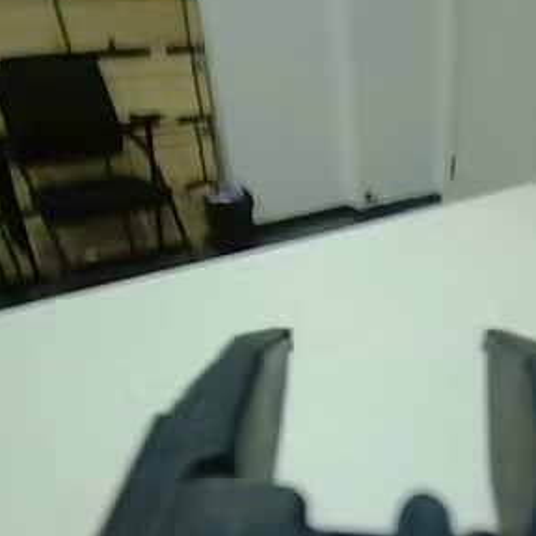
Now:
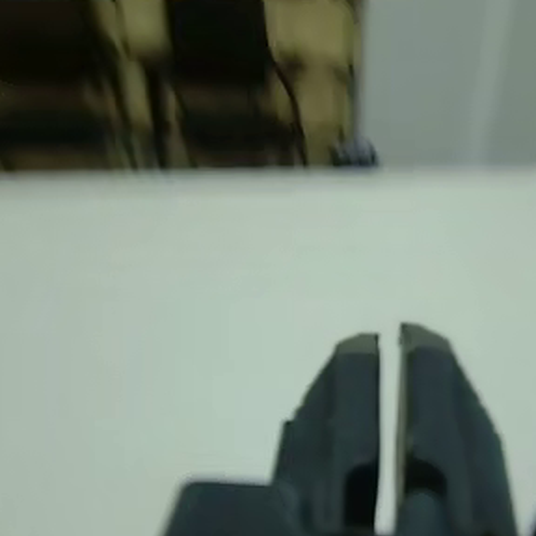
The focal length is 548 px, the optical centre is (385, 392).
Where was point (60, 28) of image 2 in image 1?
out of view
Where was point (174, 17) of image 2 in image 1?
[5, 99]
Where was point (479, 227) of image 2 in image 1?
[321, 308]
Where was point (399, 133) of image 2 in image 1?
[269, 172]
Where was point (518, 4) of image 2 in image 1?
[356, 30]
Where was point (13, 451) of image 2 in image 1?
out of view
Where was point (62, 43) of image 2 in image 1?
out of view
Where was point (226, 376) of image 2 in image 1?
out of view
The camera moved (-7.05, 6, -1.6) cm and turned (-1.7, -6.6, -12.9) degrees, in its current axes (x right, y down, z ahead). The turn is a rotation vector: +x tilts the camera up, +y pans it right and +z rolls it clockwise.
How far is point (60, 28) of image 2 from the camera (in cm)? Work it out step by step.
Same point in image 1: out of view, so can't triangulate
Estimated depth ~ 220.1 cm
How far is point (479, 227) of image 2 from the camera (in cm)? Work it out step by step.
Same point in image 1: (321, 308)
Lens distortion: small
Without the rotation = (321, 308) rotated by (1.7, 6.6, 12.9) degrees = (406, 287)
Parallax in x = 406 - 479 = -73 px
Pixels from centre = 406 - 385 = 21 px
Depth = (focal length * move right - pixels from centre * move ahead) / parallax = (548 * (-7.05) - 21 * (-1.6)) / (-73) = (-3863.4 - (-33.6)) / (-73) = -3829.8 / (-73) = 52.5 cm
